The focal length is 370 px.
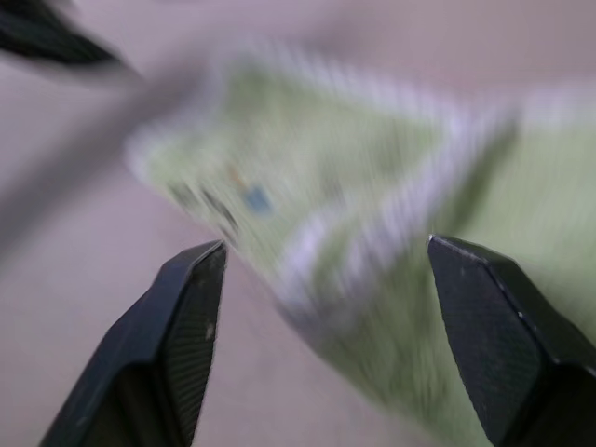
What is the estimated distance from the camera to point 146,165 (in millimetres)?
214

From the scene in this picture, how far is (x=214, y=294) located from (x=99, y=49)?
179 millimetres

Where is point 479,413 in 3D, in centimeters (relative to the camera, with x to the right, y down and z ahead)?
(3.8, 3.9, 7.5)

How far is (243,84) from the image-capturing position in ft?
0.735

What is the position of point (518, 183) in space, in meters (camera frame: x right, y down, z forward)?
(0.077, -0.014, 0.126)

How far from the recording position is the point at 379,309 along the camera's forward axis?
0.381 ft

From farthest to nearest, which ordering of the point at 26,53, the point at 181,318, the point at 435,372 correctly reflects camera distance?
the point at 26,53, the point at 435,372, the point at 181,318

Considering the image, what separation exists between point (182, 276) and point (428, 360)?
7.7 centimetres

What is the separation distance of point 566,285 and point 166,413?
10.9cm

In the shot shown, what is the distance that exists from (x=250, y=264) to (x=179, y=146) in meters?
0.105

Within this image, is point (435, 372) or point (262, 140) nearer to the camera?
point (435, 372)

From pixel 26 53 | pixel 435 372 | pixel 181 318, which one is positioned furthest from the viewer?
pixel 26 53

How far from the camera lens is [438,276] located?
96 mm

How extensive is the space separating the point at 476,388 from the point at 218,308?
0.060m

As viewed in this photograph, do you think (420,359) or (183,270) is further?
(420,359)

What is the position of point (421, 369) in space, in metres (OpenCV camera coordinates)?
(0.037, 0.042, 0.107)

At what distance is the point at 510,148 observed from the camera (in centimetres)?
13.3

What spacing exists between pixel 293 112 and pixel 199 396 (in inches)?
6.20

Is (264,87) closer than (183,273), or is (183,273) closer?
(183,273)

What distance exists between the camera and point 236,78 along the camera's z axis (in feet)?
0.750

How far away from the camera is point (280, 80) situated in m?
0.214

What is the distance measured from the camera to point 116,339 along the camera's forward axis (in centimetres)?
6.1

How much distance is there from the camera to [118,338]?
6.1 centimetres
